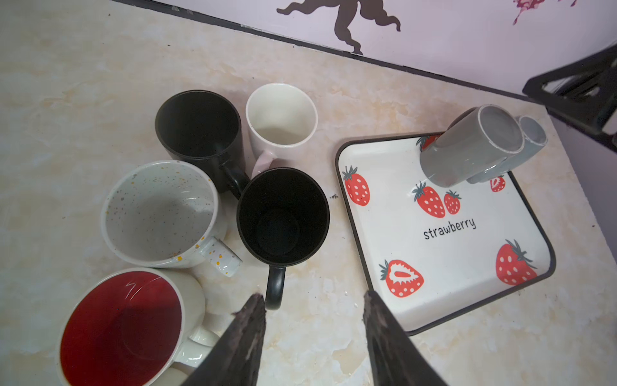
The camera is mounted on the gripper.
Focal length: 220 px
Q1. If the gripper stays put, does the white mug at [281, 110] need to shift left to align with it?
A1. No

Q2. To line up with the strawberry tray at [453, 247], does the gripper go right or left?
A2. Right

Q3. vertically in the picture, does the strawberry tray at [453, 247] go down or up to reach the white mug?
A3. Up

